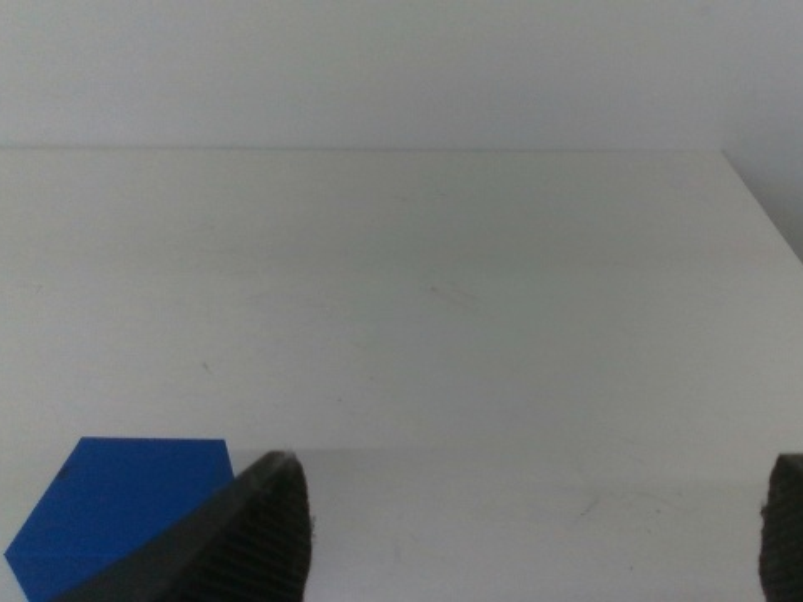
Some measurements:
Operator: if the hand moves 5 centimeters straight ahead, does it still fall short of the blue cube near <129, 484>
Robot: yes
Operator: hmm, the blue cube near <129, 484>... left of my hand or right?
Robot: left
